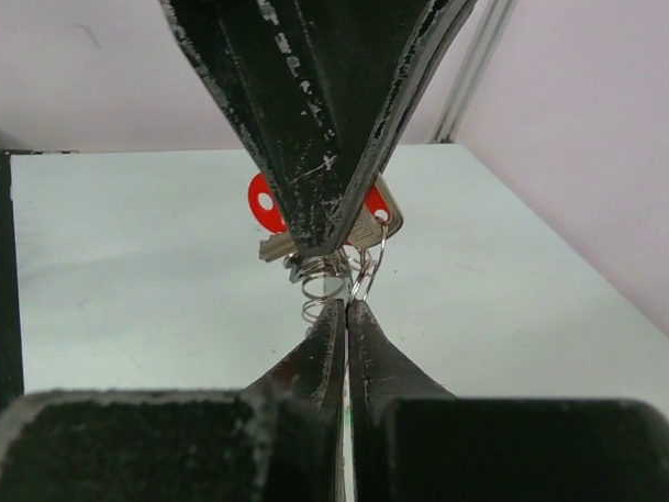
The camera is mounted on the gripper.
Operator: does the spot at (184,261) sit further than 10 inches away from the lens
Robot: Yes
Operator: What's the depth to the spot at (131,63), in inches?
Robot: Its depth is about 24.0 inches.
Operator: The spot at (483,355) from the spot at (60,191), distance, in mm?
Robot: Roughly 497 millimeters in a straight line.
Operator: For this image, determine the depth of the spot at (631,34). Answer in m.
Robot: 0.611 meters from the camera.
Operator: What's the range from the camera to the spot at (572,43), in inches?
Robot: The depth is 26.8 inches.
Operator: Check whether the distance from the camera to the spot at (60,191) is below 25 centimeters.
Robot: No
